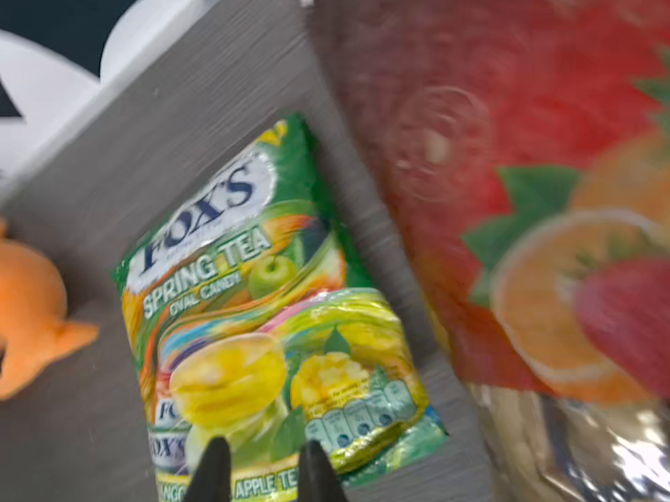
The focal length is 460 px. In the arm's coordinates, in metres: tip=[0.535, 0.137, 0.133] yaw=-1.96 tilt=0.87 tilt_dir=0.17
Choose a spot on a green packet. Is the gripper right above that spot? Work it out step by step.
Green packet: at (268, 343)
Spot straight below the gripper: (402, 401)
Offset right in the picture: about -0.054 m
Offset up in the picture: about 0.018 m
Picture right, in the arm's axes = (cos(yaw), sin(yaw)) = (cos(-1.96), sin(-1.96)) = (-0.379, -0.925)
Picture up, in the arm's axes = (-sin(yaw), cos(yaw)) = (0.925, -0.379)
Move = offset right * picture right + offset up * picture up = -0.054 * (-0.379, -0.925) + 0.018 * (0.925, -0.379) = (0.037, 0.043) m
Target = tip + move = (0.535, 0.137) + (0.037, 0.043) = (0.572, 0.180) m
Distance to move = sqrt(0.037^2 + 0.043^2) = 0.057 m
Lined up (within 0.02 m)? 0.057 >= 0.02, so no
